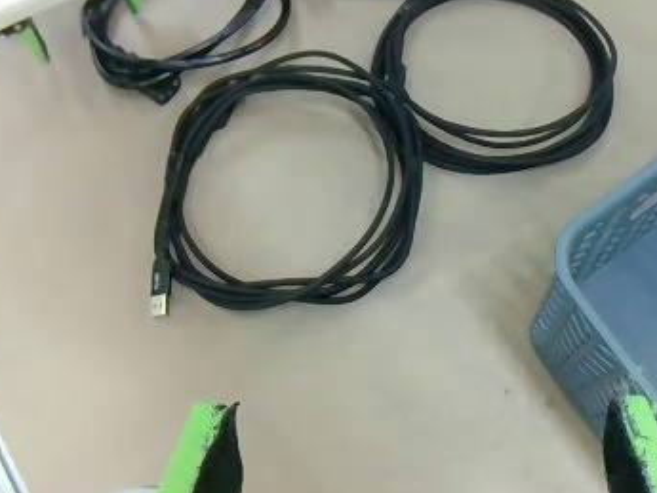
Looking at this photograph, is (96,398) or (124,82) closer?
(96,398)

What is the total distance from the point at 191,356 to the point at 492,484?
7.45 inches

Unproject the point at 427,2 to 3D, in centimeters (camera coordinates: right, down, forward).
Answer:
(6.8, -17.5, 46.9)

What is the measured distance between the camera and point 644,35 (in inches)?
18.02

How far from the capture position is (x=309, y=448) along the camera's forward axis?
0.379m

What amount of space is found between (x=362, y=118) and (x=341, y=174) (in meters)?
0.043

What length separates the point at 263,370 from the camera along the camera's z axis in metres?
0.397

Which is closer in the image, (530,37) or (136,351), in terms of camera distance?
(136,351)

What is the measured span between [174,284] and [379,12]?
0.241 m

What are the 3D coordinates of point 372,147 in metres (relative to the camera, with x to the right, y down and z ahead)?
(0.028, -0.064, 0.442)

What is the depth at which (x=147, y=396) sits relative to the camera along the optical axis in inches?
15.65

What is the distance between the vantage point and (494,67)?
0.456 meters

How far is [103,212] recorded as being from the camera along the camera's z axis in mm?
442

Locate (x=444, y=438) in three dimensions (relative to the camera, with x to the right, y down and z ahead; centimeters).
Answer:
(6.3, 10.9, 37.4)

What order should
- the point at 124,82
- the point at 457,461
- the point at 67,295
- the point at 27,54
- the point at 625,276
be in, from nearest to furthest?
the point at 457,461 < the point at 625,276 < the point at 67,295 < the point at 124,82 < the point at 27,54

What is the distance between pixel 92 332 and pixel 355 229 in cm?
17.7

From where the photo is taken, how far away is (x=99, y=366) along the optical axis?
40.6 cm

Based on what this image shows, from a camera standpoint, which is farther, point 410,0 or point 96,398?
point 410,0

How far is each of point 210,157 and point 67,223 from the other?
0.351ft

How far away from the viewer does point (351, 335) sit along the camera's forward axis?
1.312ft

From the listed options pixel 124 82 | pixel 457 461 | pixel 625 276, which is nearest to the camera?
pixel 457 461

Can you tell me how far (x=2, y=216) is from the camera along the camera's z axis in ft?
1.470

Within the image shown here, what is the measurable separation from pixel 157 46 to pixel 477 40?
233 mm
